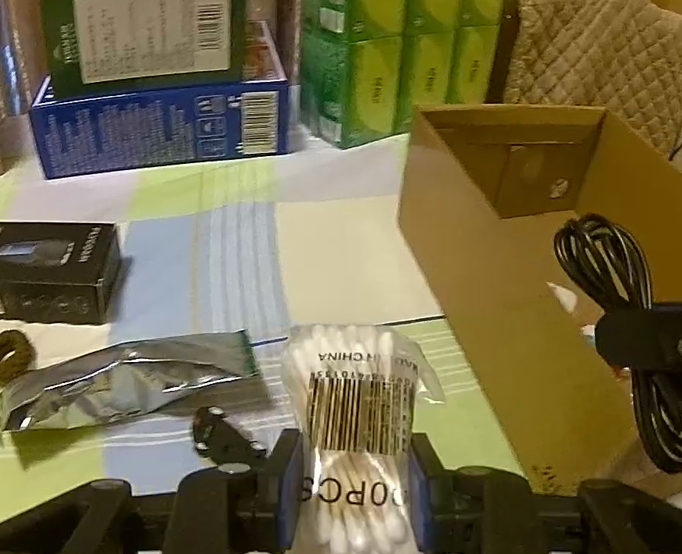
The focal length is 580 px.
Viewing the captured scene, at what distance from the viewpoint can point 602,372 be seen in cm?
26.9

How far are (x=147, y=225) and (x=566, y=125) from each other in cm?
41.1

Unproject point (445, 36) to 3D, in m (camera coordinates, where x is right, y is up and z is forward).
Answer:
(0.122, 0.288, 0.648)

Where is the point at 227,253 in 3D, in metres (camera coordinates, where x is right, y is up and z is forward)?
(-0.101, 0.021, 0.515)

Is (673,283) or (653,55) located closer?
(673,283)

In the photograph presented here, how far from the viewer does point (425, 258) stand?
0.501 meters

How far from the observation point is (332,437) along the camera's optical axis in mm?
143

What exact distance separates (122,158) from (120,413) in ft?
1.077

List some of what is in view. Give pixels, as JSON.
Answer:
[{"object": "checked tablecloth", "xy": [80, 210]}]

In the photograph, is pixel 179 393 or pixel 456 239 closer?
pixel 179 393

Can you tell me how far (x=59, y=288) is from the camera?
0.414m

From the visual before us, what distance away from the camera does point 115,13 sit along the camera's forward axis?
1.604 ft

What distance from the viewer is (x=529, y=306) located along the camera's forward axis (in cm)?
33.4

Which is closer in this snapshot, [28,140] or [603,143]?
[603,143]

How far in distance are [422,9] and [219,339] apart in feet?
1.418

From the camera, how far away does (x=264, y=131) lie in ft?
2.024

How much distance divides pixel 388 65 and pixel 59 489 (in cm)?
53.3

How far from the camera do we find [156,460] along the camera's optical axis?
1.176ft
